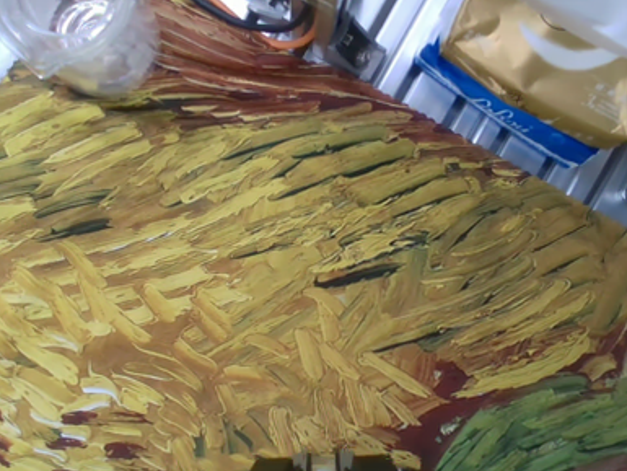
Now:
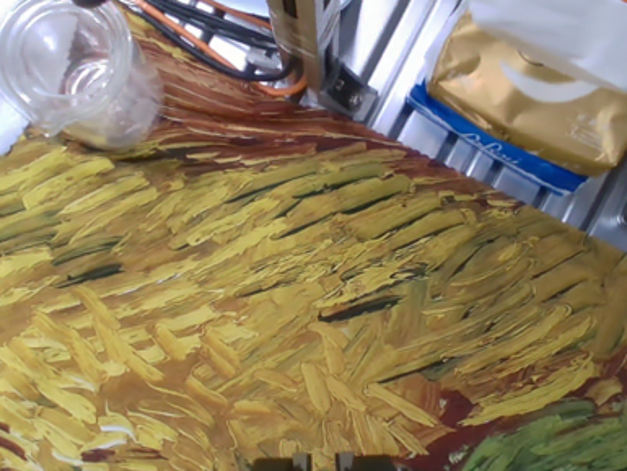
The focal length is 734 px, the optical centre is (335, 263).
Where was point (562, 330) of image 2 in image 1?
[560, 304]
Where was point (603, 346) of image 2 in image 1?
[600, 322]
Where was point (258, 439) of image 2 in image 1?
[247, 405]
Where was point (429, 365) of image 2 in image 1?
[425, 336]
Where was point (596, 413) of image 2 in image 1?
[590, 388]
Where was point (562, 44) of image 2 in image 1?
[587, 9]
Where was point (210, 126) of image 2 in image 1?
[209, 77]
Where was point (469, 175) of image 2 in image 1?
[476, 142]
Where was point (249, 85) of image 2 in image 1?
[251, 35]
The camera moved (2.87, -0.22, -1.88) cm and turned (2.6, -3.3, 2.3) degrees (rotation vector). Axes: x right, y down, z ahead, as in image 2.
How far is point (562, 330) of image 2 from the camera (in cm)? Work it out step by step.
Match in image 1: (560, 304)
Lens distortion: small
With the camera's turn undone = (560, 304) rotated by (-2.6, 3.3, -2.3) degrees = (610, 329)
Disparity in x = 610 - 562 = 48 px
Pixels from centre = 610 - 335 = 275 px
Depth = (focal length * move right - pixels from centre * move ahead) / disparity = (734 * 2.87 - 275 * (-1.88)) / 48 = (2106.58 - (-517)) / 48 = 2623.58 / 48 = 54.7 cm
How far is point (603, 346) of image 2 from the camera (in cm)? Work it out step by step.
Match in image 1: (600, 322)
Lens distortion: small
With the camera's turn undone = (600, 322) rotated by (-2.6, 3.3, -2.3) degrees = (653, 346)
Disparity in x = 653 - 603 = 50 px
Pixels from centre = 653 - 335 = 318 px
Depth = (focal length * move right - pixels from centre * move ahead) / disparity = (734 * 2.87 - 318 * (-1.88)) / 50 = (2106.58 - (-597.84)) / 50 = 2704.42 / 50 = 54.1 cm
